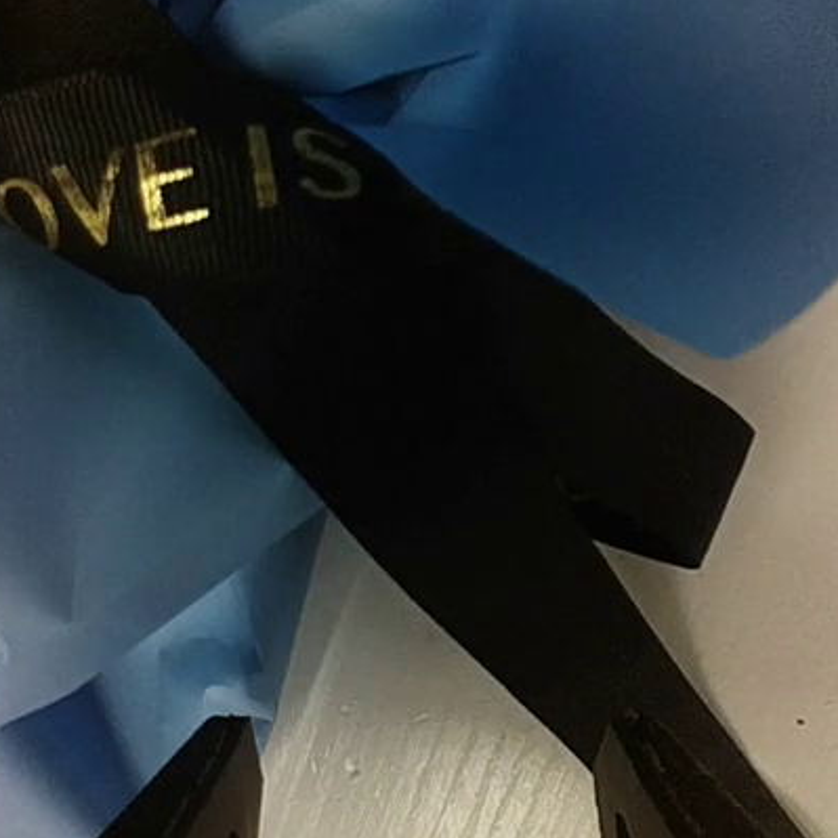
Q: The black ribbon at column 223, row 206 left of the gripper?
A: yes
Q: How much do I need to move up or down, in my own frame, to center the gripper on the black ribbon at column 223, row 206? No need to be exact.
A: 7 centimeters up in the wrist view.
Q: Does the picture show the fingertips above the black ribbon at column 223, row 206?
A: No.
